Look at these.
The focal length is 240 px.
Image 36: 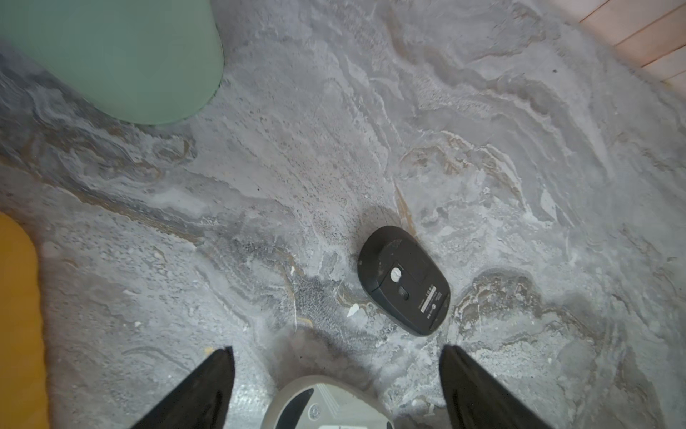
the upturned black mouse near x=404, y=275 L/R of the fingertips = Right.
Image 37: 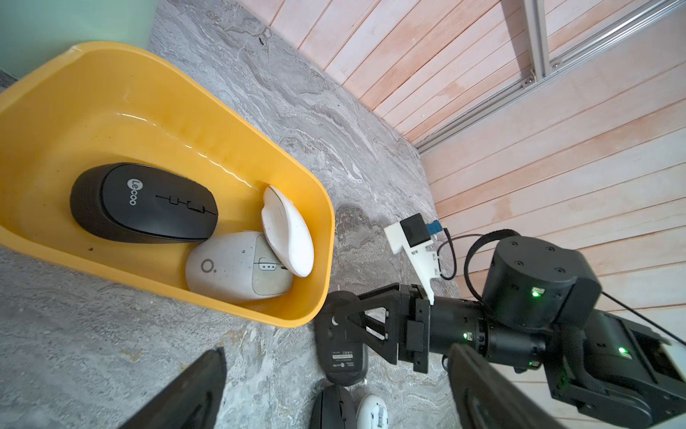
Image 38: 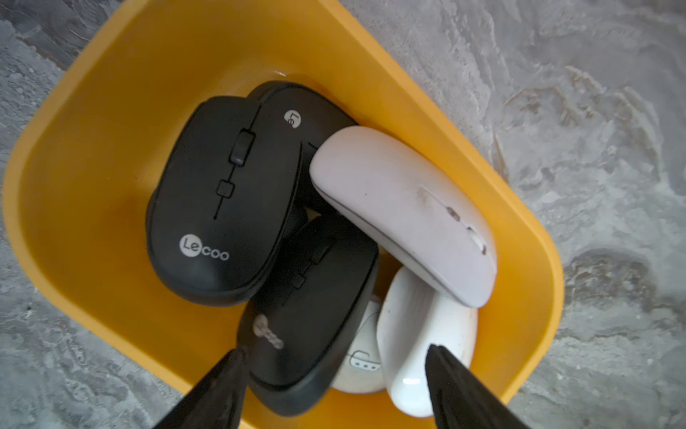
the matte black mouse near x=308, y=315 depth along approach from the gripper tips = 1.8cm.
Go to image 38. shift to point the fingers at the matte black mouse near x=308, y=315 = Left by 1.3cm, up by 0.1cm.
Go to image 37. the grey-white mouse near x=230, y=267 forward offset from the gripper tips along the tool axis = 10.9cm.
